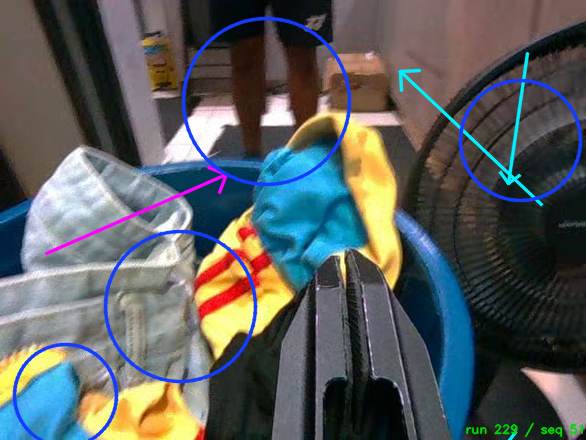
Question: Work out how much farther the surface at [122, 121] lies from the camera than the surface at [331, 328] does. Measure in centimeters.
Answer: about 98.4 cm

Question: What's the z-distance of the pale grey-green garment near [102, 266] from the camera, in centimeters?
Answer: about 22.1 cm

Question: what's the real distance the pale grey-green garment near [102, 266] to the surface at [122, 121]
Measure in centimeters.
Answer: about 96.9 cm

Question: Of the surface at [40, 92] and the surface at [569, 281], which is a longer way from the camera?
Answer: the surface at [40, 92]

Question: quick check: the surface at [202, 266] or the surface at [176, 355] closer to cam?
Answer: the surface at [176, 355]

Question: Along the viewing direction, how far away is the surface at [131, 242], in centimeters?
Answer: about 23.8 cm

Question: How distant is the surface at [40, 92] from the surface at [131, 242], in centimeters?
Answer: about 90.8 cm

